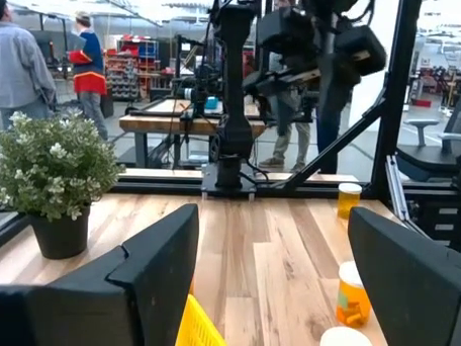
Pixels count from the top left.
How big is the gap between the gripper tips and the white cap at (349, 273)?
[a] 104.9 cm
[b] 16.9 cm
[c] 31.0 cm
[d] 57.0 cm
c

